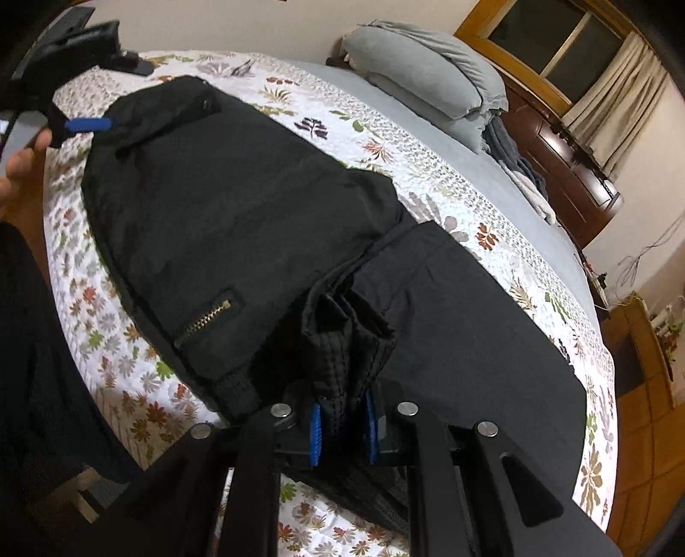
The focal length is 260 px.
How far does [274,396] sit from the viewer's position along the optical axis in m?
0.13

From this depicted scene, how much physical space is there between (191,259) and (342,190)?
0.457 feet

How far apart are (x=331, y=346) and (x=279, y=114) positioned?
434mm

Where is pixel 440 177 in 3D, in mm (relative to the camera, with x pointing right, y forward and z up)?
(233, 548, 267)

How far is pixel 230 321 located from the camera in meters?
0.13

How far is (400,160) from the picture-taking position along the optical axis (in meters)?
0.50

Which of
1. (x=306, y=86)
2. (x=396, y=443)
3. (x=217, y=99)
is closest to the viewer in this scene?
(x=396, y=443)

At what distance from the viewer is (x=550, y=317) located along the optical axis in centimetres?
38.1

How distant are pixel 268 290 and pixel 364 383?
81mm

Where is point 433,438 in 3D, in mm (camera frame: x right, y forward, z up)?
(25, 61, -41)

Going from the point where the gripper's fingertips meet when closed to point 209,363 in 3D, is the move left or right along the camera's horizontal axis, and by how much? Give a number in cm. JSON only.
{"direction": "left", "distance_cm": 6.8}

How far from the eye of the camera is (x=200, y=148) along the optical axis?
16.5cm

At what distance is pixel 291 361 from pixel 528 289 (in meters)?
0.46

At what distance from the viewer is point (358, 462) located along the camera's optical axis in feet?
0.33

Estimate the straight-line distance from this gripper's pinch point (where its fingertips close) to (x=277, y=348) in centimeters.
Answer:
3.7

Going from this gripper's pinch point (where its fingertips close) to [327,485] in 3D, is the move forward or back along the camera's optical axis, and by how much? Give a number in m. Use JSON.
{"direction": "back", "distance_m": 0.022}

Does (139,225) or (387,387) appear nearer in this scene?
(387,387)

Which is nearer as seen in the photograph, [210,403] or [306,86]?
[210,403]

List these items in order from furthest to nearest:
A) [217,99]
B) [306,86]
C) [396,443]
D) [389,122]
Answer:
[389,122] > [306,86] > [217,99] > [396,443]

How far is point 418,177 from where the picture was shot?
484mm

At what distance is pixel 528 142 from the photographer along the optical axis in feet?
4.03

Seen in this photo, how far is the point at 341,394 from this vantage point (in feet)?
0.29

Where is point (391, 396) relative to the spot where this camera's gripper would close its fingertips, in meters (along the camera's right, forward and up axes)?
(0.016, -0.045, 0.001)

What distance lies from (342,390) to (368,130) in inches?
23.12

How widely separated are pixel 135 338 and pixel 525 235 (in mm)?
834

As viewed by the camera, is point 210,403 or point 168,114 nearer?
point 210,403

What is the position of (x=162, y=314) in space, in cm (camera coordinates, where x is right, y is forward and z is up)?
(-9.6, 11.6, -1.2)
